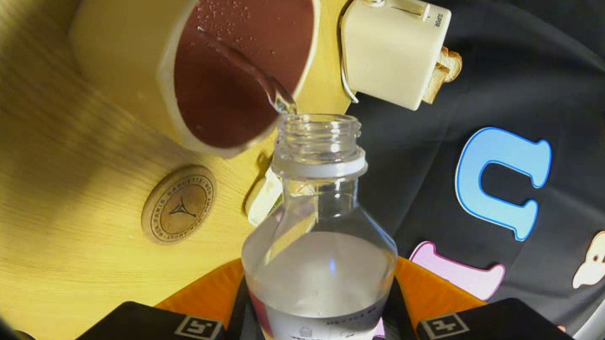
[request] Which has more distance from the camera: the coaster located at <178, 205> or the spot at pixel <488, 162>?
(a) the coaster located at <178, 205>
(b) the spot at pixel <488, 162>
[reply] b
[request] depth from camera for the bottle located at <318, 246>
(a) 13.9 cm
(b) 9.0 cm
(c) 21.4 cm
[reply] b
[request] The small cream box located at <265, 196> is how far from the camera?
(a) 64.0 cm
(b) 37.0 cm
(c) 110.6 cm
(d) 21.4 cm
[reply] b
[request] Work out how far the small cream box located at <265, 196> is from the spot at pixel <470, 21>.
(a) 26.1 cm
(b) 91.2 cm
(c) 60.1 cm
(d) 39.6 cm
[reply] b
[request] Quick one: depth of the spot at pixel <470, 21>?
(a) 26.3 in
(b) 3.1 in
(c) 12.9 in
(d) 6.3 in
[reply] a
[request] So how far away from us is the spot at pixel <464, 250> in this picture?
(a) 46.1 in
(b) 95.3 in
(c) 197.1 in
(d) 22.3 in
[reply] d
